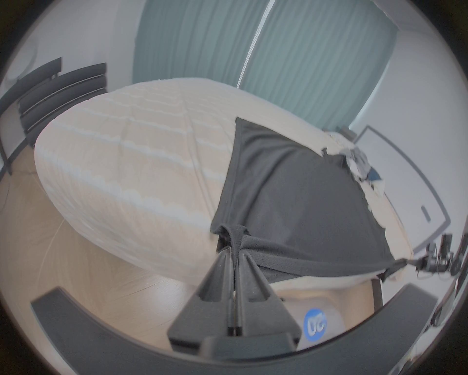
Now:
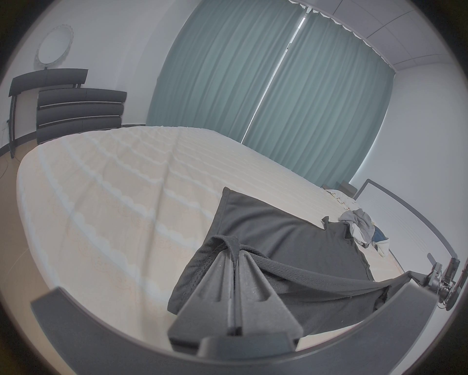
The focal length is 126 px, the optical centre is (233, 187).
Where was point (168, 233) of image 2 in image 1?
[206, 142]
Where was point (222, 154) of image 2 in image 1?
[224, 96]
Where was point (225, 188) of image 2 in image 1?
[237, 118]
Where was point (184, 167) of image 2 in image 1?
[198, 106]
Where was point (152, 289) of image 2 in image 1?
[208, 172]
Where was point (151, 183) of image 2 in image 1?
[177, 116]
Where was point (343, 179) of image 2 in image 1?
[343, 124]
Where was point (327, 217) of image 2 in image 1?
[325, 148]
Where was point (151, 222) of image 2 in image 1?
[191, 136]
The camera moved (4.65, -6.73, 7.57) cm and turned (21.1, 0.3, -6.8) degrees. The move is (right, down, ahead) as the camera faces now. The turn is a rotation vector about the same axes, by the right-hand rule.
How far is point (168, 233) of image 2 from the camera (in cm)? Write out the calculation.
In image 1: (206, 142)
Lens distortion: too large to triangulate
Depth ≈ 16.1 cm
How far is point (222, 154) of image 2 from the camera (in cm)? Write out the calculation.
In image 1: (224, 96)
Lens distortion: too large to triangulate
Depth ≈ 61.9 cm
